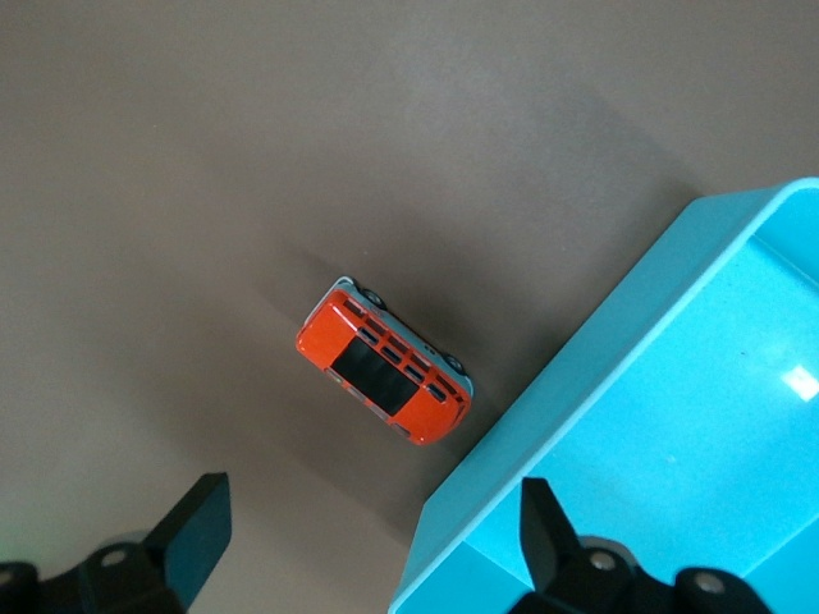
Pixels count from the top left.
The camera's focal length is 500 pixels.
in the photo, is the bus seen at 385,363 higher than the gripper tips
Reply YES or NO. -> YES.
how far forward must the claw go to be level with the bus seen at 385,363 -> 14 centimetres ahead.
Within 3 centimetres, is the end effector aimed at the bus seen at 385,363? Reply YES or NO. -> YES
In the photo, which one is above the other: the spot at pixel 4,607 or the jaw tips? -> In the photo, the jaw tips are above the spot at pixel 4,607.
